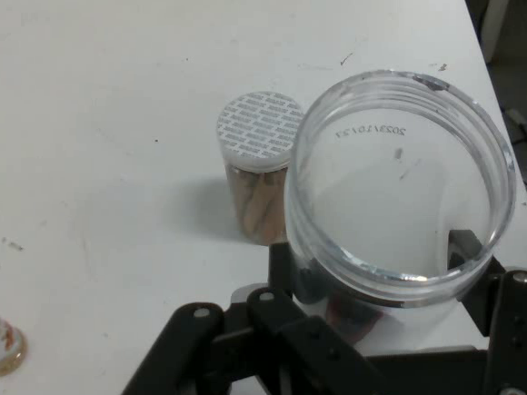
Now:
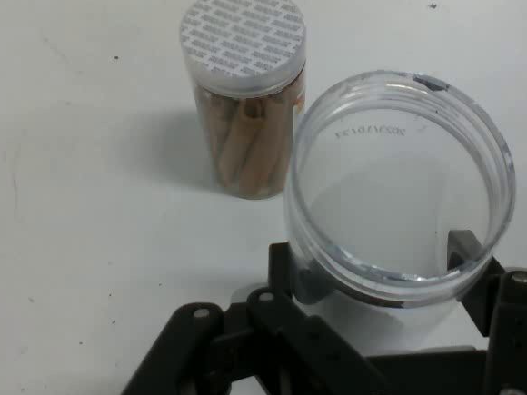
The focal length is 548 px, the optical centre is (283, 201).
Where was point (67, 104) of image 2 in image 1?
[122, 180]
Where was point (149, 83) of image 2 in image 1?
[185, 159]
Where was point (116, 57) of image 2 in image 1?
[157, 140]
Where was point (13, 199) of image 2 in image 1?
[85, 256]
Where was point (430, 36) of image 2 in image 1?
hidden
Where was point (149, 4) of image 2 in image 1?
[181, 97]
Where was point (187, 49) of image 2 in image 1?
[223, 141]
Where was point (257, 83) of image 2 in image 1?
[273, 161]
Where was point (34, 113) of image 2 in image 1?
[97, 188]
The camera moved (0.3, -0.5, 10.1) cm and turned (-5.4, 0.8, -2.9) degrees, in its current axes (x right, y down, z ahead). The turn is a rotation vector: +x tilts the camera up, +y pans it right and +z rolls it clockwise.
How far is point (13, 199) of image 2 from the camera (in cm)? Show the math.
In image 1: (85, 256)
Lens distortion: small
Without the rotation = (85, 256) rotated by (5.4, -0.8, 2.9) degrees = (76, 194)
Shift in x = 76 - 13 = 63 px
Pixels from centre = 76 - 283 = -207 px
Depth = (focal length · move right - pixels from centre · move ahead) / shift = (548 · 0.3 - (-207) · 10.1) / 63 = (164.4 - (-2090.7)) / 63 = 2255.1 / 63 = 35.8 cm
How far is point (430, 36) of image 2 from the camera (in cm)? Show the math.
In image 1: hidden, so can't triangulate
Estimated depth ≈ 43.3 cm
